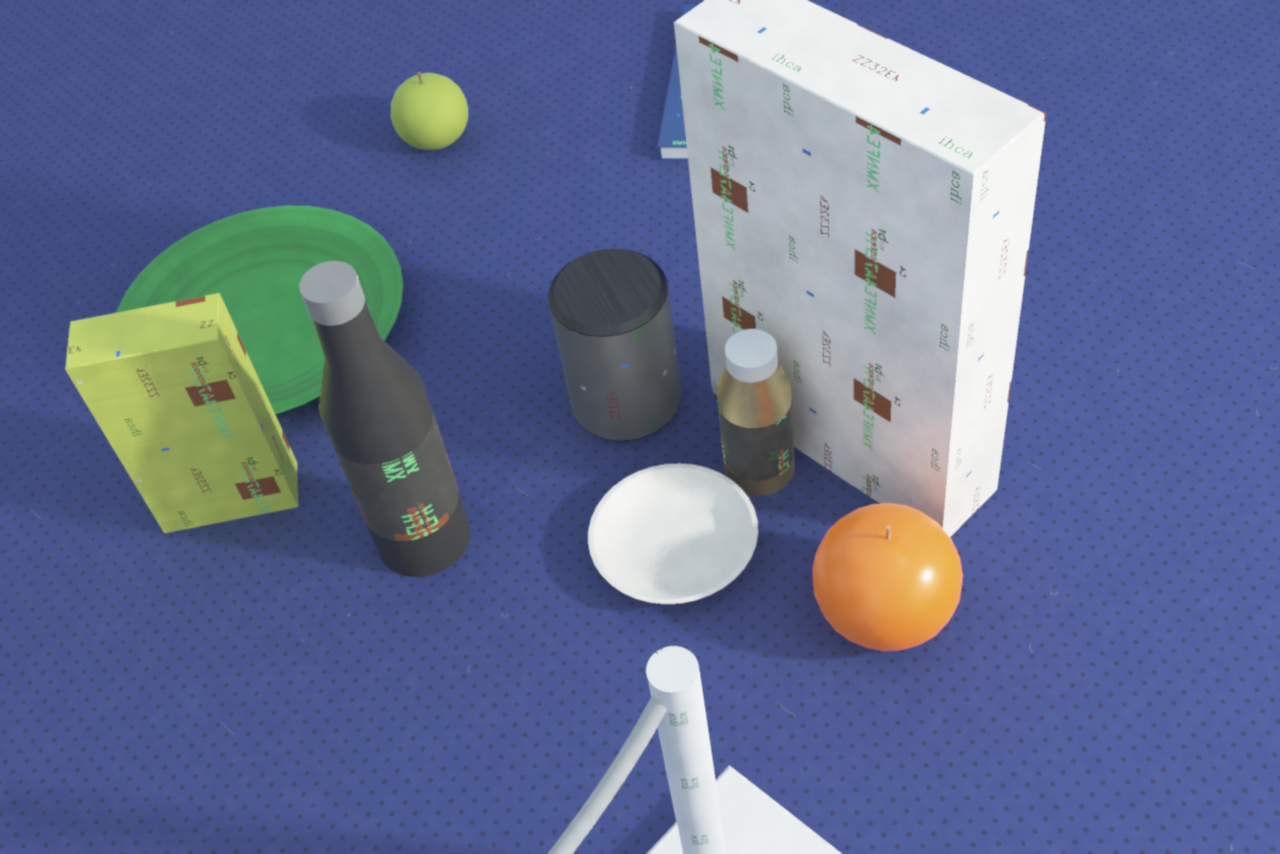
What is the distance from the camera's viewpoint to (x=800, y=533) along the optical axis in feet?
3.056

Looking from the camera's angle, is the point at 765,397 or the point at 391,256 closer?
the point at 765,397

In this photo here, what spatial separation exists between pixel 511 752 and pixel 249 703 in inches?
6.46

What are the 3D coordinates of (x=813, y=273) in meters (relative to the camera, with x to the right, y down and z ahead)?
(0.095, -0.084, 0.832)

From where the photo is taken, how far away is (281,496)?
0.974 meters

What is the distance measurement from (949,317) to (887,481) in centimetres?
17.2

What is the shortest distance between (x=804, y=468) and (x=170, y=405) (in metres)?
0.389

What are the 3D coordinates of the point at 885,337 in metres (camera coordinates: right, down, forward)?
(0.133, -0.048, 0.820)

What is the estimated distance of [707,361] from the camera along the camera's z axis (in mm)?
1028

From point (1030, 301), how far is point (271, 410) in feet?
1.673

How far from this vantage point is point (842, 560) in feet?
2.733

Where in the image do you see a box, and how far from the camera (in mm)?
(184, 411), 899 mm

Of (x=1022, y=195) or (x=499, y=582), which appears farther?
(x=499, y=582)

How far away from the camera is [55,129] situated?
1265 millimetres

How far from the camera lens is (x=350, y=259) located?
3.645 ft

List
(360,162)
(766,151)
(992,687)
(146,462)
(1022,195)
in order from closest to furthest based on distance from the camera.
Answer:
(1022,195) → (766,151) → (992,687) → (146,462) → (360,162)

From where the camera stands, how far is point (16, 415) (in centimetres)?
106.3

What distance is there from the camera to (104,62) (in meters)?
1.318
